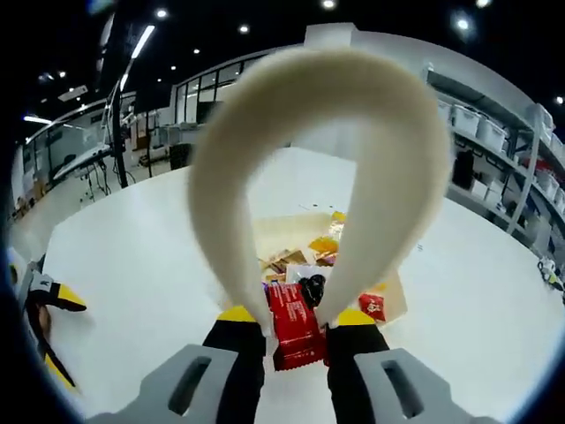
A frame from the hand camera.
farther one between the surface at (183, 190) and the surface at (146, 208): the surface at (183, 190)
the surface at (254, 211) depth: 35cm
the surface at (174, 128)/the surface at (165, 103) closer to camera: the surface at (165, 103)
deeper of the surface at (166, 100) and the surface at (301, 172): the surface at (166, 100)
